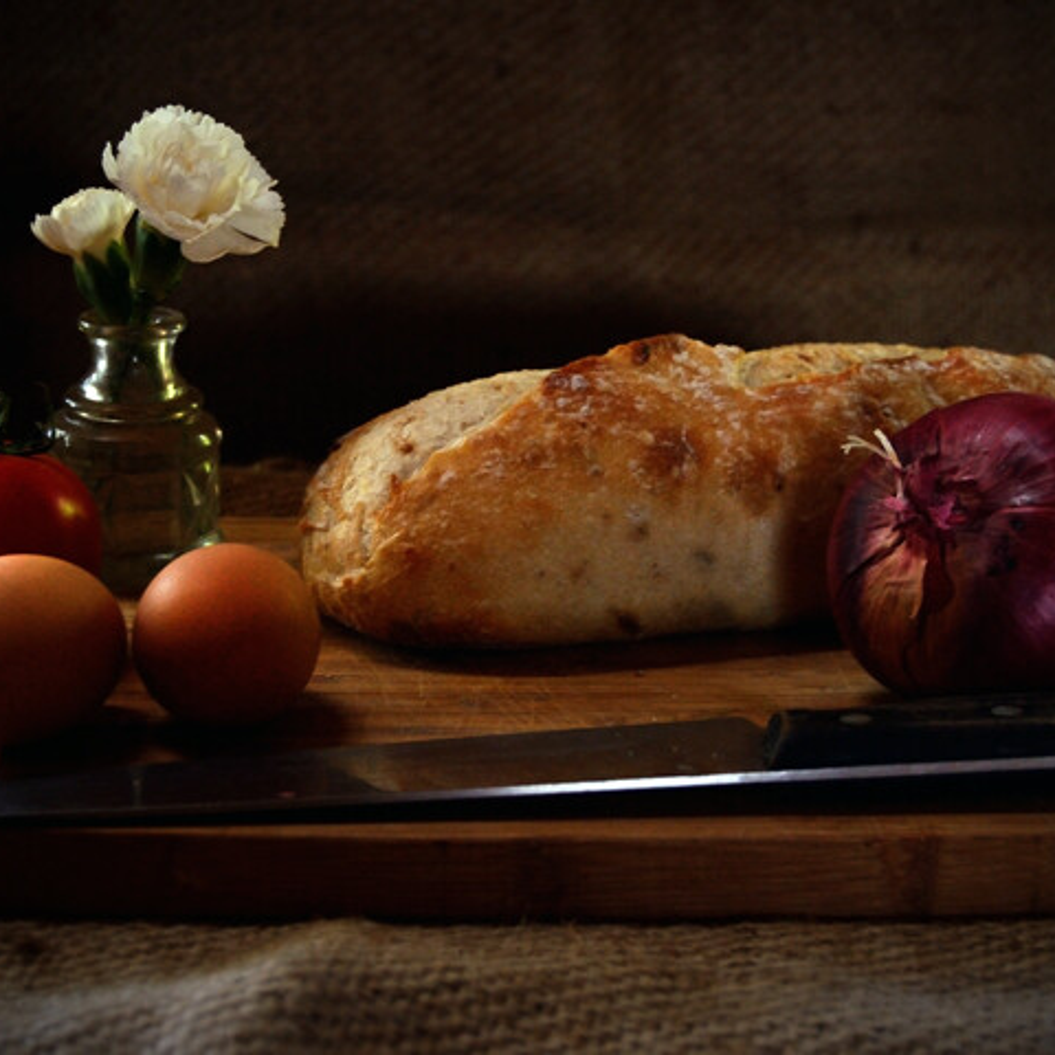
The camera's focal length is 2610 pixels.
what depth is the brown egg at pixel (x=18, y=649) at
58.3 cm
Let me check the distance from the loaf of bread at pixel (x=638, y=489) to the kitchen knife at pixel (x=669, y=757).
9.6 cm
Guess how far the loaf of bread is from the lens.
66.2 cm
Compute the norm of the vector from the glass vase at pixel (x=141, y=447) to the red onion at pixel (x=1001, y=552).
23.0 cm
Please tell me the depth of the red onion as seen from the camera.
60.6 cm
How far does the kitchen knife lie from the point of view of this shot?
58.8 cm
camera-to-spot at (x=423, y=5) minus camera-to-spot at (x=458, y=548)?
13.0 cm
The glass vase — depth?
69.1 cm
